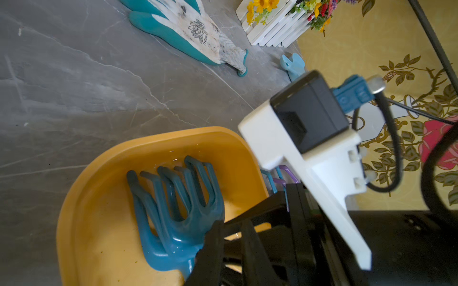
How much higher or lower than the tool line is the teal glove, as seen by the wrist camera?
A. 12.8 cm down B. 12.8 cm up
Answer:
B.
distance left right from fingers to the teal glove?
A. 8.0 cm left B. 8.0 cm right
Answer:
A.
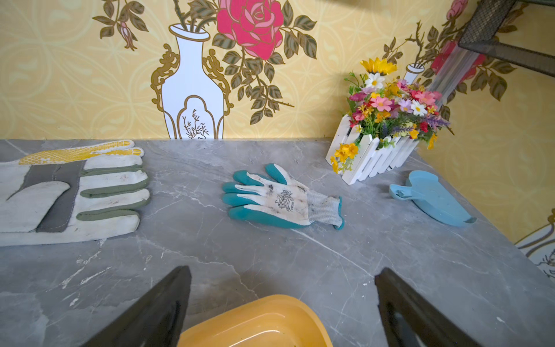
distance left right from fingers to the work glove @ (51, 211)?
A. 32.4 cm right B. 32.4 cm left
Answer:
B.
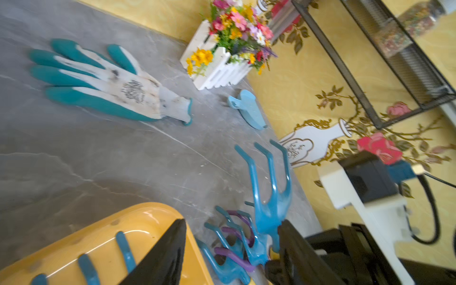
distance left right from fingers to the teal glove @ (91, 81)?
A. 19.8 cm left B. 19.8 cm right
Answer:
A.
